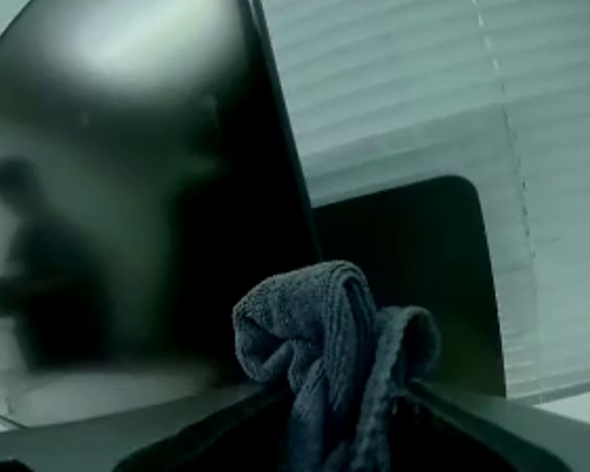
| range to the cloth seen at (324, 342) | 9 cm |
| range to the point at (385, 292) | 27 cm |
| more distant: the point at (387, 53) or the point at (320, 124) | the point at (320, 124) |
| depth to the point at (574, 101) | 21 cm |
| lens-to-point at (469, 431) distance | 6 cm |
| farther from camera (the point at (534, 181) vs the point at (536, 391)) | the point at (536, 391) |
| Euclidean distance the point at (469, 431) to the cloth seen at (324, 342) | 5 cm |
